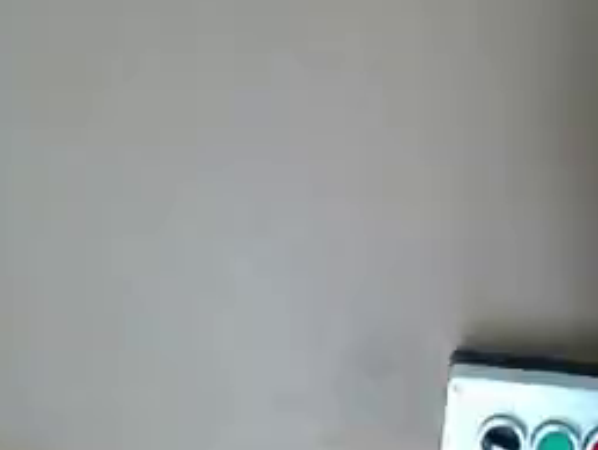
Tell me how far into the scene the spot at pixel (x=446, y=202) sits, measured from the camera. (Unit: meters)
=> 0.588 m
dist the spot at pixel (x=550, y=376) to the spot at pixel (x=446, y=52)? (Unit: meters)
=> 0.216 m
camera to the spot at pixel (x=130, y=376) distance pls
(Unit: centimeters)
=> 63.9 cm
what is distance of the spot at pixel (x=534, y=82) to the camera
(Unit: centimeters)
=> 57.0 cm
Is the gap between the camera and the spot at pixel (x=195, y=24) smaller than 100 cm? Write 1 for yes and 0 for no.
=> 1
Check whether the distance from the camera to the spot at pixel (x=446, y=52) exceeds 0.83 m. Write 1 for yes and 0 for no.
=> 0
